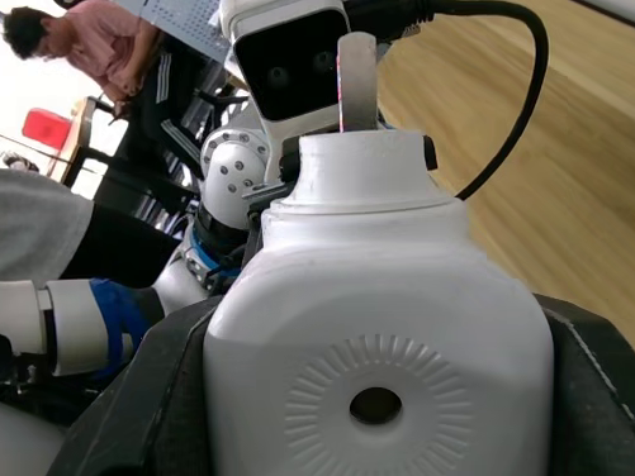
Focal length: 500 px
> In terms of distance from the camera, by what margin does point <619, 104> exceed point <365, 51>? No need to be exact.
About 29 cm.
> Along the viewing direction, how far away is point <351, 453>? No need to be exact.
About 8 cm.
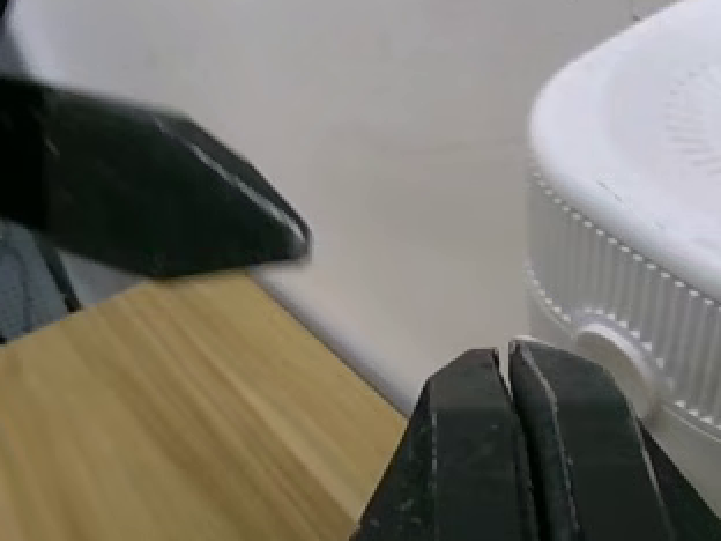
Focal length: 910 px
> Along the viewing direction, how far away is point <42, 232>? No need to be exact.
About 16 cm.
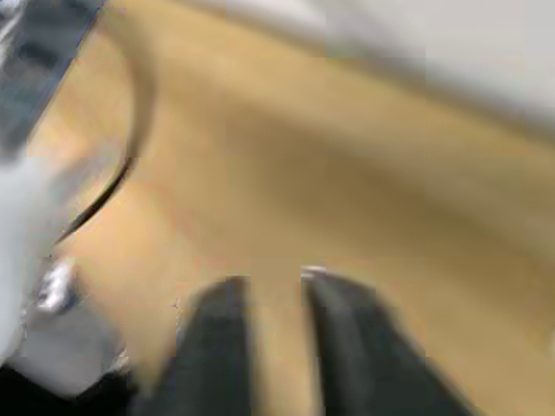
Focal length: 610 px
> Along the viewing direction, how far away is point <226, 326>? No need to be exact.
About 8 cm.
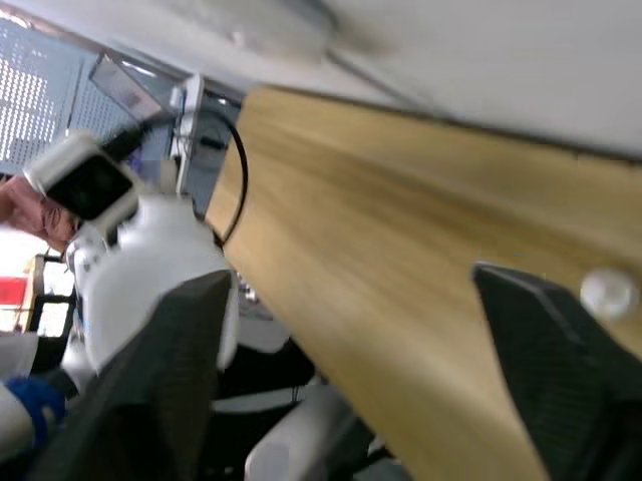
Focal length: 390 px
> Along the viewing direction, how far away is point <118, 198>? No need to be exact.
About 26 cm.
